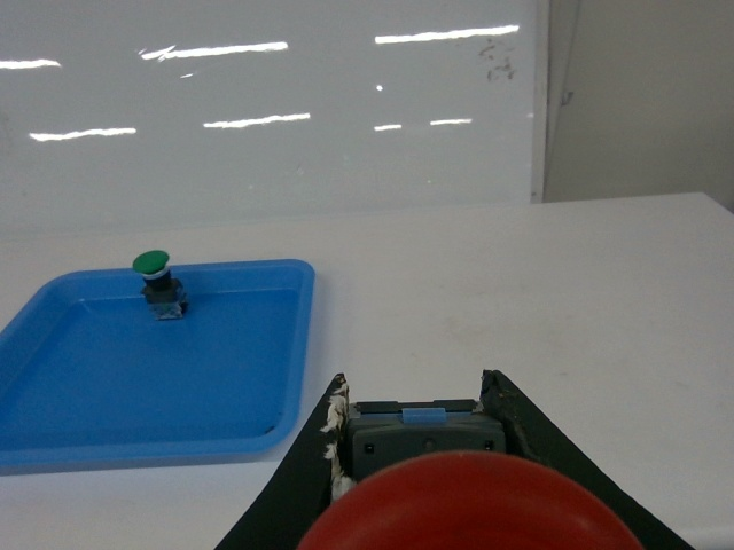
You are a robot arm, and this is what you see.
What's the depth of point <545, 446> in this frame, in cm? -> 7.4 centimeters, roughly.
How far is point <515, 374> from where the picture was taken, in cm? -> 45.4 centimeters.
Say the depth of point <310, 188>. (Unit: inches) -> Roughly 27.8 inches.
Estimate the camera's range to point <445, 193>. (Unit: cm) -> Its depth is about 72.2 centimeters.
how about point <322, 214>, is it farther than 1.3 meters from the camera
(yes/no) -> no
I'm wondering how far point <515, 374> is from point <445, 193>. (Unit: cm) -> Estimated: 35.7 centimeters.
